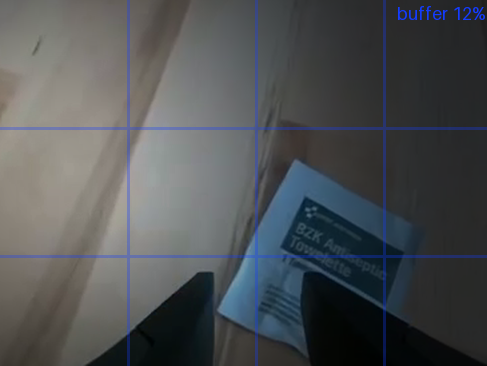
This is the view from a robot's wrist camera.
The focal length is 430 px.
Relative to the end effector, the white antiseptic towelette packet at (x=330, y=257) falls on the right.
